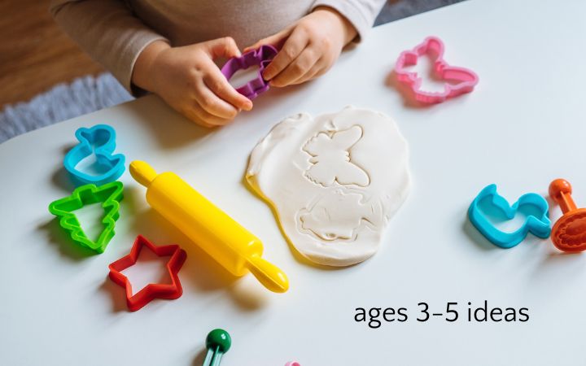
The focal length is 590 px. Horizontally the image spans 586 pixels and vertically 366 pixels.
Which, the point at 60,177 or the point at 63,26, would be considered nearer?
the point at 60,177

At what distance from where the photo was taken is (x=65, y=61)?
147 centimetres

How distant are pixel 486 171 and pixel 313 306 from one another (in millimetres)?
233

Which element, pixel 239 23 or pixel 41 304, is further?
pixel 239 23

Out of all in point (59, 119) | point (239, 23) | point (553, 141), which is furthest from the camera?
point (59, 119)

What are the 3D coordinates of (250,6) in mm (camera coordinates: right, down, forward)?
(-59, -243, 814)

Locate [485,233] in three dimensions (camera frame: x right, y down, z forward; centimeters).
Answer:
(18, 5, 55)

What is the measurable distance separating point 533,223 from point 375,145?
0.59ft

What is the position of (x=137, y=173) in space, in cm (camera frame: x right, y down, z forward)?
(-16, -1, 61)

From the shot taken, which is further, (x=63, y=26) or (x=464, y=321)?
(x=63, y=26)

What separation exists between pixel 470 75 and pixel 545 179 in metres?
0.17

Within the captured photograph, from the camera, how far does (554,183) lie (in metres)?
0.57

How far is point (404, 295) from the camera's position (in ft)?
1.70

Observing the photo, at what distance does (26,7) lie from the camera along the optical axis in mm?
1619

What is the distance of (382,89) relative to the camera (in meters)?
0.70

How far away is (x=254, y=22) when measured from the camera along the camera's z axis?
83 centimetres

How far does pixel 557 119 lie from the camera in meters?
0.64

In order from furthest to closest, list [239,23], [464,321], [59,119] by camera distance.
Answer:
[59,119], [239,23], [464,321]

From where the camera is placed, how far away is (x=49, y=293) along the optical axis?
56 centimetres

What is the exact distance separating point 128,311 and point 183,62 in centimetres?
31

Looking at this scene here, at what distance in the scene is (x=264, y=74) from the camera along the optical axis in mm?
695

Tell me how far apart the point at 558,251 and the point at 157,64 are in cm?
50

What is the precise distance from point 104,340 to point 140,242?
0.33 ft
